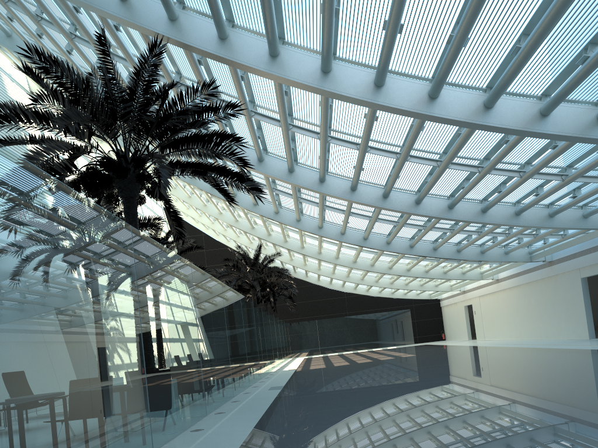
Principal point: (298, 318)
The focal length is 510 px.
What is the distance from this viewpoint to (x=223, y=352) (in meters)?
10.9

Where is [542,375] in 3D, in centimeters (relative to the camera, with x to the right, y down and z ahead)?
(446, 105, 932)

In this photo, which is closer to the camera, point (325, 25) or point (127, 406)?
point (127, 406)

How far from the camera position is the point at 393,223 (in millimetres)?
17967

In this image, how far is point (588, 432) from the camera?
460 cm

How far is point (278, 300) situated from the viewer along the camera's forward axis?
39754mm

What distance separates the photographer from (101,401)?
4.63 m

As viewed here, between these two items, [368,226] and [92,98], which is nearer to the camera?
[92,98]

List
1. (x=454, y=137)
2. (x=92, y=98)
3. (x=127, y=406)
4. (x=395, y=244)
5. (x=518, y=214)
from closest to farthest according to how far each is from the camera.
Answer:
(x=127, y=406) < (x=92, y=98) < (x=454, y=137) < (x=518, y=214) < (x=395, y=244)

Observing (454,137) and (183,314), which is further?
(454,137)

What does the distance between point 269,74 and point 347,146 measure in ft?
11.4

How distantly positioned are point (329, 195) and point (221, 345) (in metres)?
6.45

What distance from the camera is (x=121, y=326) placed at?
530 centimetres

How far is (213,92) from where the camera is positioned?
27.8 feet

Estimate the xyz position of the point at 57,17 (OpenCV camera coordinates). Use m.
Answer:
(-5.52, -6.88, 11.64)

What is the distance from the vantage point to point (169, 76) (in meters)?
11.6

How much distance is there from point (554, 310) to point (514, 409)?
55.2ft

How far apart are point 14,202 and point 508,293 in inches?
1002

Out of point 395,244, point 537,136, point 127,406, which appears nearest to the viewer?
point 127,406

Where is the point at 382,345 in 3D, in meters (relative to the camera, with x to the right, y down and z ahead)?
(6.22, 1.97, 38.04)

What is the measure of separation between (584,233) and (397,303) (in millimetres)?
21908

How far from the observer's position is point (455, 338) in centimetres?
3651

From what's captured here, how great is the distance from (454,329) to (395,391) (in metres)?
28.5
